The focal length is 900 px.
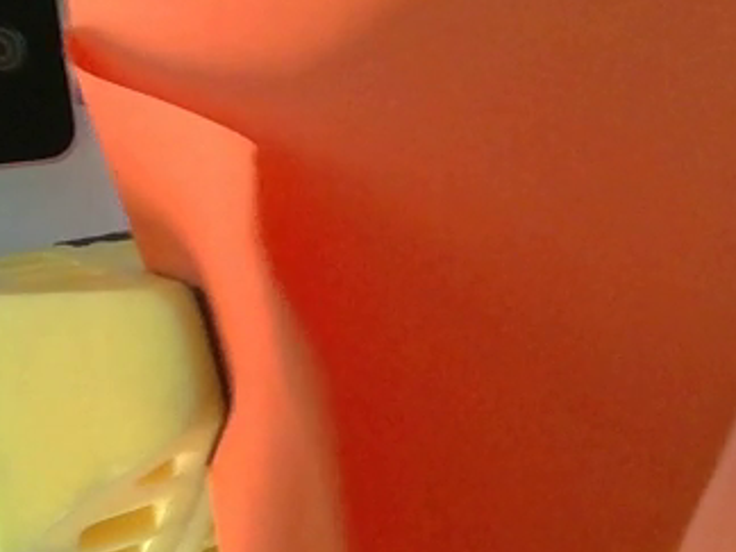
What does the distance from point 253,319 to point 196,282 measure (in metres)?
0.012

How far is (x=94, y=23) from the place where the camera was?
0.315ft

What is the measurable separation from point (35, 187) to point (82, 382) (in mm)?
87

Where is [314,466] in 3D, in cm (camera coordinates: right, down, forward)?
(-0.5, 1.9, 8.6)

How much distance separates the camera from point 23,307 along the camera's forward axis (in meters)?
0.098

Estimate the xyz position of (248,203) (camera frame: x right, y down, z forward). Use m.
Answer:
(-0.011, -0.007, 0.086)

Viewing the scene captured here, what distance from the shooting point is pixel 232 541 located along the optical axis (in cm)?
9.8

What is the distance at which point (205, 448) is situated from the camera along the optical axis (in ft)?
0.322

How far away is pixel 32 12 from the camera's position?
170 mm

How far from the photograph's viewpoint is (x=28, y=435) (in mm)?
96

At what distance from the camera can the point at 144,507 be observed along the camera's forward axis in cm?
10.5

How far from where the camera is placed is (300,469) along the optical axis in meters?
0.087
